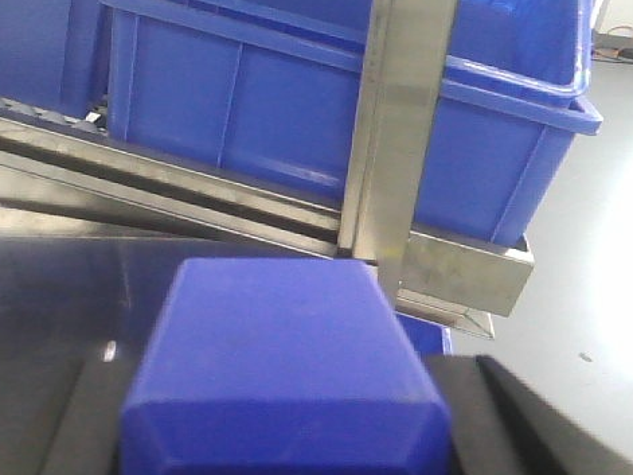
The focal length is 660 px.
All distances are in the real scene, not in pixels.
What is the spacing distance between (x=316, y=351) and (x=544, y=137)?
1.852ft

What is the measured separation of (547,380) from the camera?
1496 millimetres

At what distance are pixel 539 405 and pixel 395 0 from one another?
453 millimetres

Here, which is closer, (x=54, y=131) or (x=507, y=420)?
(x=507, y=420)

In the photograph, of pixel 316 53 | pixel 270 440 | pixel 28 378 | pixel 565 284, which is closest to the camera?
pixel 270 440

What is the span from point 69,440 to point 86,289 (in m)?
0.462

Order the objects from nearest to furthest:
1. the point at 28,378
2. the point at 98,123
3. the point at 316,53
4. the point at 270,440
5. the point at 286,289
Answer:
1. the point at 270,440
2. the point at 286,289
3. the point at 28,378
4. the point at 316,53
5. the point at 98,123

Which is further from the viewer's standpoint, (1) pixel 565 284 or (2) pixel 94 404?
(1) pixel 565 284

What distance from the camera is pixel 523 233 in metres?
0.673

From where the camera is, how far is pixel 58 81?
2.264 ft

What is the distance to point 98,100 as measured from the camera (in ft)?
2.353

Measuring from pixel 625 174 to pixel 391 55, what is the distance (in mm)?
2135

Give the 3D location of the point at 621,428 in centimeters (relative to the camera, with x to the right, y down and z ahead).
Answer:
(61.0, 38.3, 139.7)

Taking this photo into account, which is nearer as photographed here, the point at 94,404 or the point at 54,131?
the point at 94,404

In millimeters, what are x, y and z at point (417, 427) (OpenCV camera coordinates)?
(11, 21, 77)

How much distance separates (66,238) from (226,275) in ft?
1.695

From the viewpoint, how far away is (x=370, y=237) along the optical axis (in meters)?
0.597

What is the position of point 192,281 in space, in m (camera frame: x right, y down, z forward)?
(-0.021, 0.008, 0.112)

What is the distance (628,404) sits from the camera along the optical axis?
145.8cm

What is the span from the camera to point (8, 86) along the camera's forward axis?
2.273ft

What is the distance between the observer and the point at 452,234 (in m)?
0.646

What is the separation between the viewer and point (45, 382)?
432 millimetres

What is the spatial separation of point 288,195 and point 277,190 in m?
0.012
